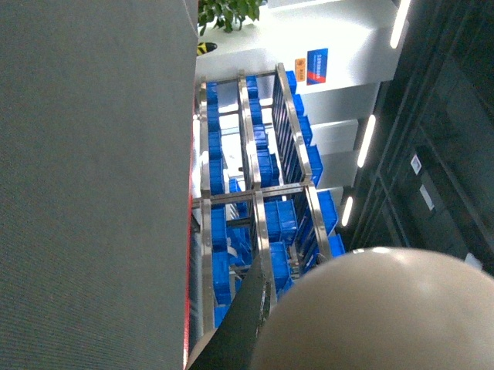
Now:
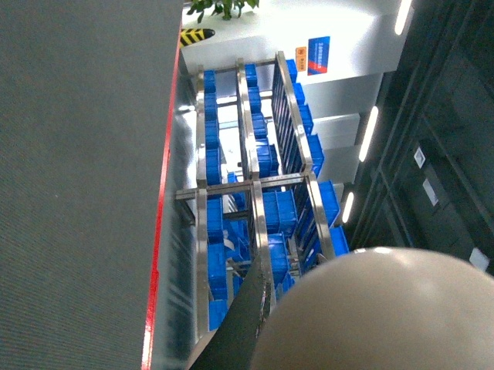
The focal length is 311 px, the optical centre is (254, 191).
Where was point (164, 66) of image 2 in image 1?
[186, 120]
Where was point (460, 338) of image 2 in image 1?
on the gripper
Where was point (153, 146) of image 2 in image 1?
[183, 195]
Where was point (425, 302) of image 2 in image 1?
on the gripper
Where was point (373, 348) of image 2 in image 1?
on the gripper
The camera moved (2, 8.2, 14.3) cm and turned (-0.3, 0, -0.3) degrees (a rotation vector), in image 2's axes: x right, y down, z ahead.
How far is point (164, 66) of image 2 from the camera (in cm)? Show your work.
Same point in image 1: (186, 120)
Lens distortion: small
With the camera's turn undone = (186, 120) rotated by (0.3, 0, 0.3) degrees = (186, 118)
Shift in y = 118 − 66 = 52 px
Pixels from centre = 118 − 191 = -73 px
Depth = (focal length × move down − pixels from centre × move ahead) ÷ shift = (311 × 8.2 − (-73) × 14.3) ÷ 52 = (2550.2 − (-1043.9)) ÷ 52 = 3594.1 ÷ 52 = 69.1 cm
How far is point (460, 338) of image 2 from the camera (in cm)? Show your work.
Same point in image 1: it moves with the camera, so can't triangulate
Depth by eye ≈ 6.3 cm
